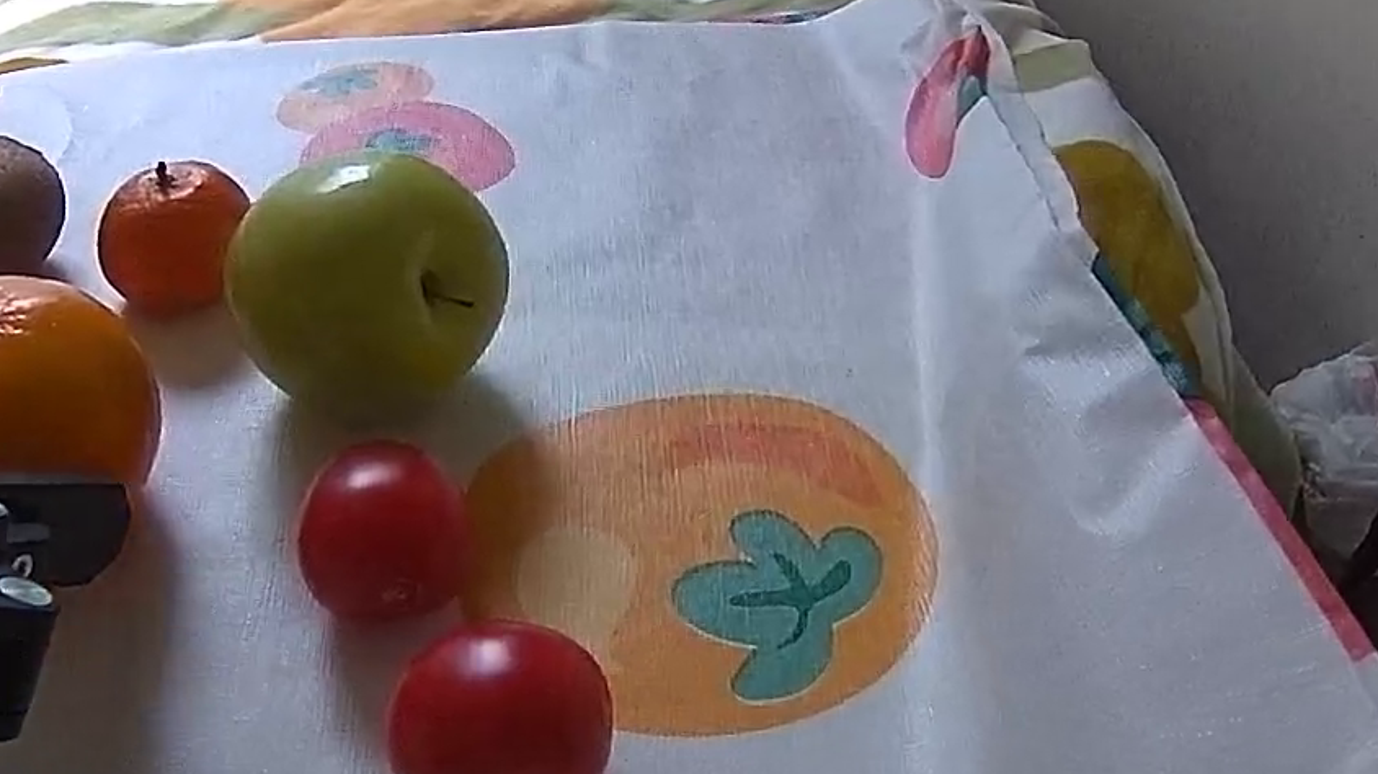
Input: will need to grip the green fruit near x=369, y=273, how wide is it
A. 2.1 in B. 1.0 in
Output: A
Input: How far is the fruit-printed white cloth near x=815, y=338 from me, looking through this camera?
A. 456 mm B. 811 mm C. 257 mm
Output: C
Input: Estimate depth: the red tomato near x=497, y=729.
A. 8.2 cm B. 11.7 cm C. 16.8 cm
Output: C
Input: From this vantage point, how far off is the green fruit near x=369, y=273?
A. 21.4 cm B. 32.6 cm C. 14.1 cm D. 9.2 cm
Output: A
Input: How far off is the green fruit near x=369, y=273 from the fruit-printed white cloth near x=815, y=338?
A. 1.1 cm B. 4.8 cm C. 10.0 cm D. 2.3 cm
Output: C
